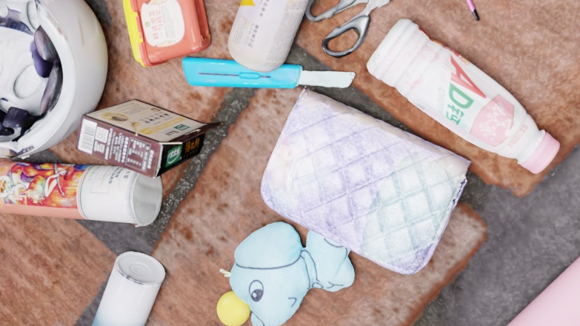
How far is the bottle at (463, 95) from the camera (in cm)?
67.8
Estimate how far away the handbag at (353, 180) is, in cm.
71.6
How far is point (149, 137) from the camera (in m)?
0.749
